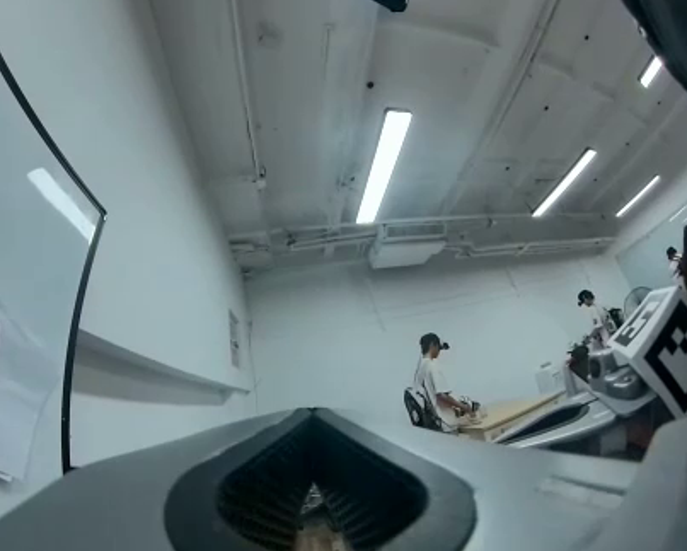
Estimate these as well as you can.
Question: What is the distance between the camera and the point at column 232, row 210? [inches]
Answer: about 93.9 inches

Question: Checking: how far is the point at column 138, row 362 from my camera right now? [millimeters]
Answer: about 838 millimeters

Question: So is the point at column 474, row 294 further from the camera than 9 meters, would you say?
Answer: no

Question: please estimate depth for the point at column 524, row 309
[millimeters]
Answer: about 3844 millimeters

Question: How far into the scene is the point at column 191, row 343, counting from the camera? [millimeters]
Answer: about 1270 millimeters

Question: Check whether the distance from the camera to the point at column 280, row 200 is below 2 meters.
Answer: no

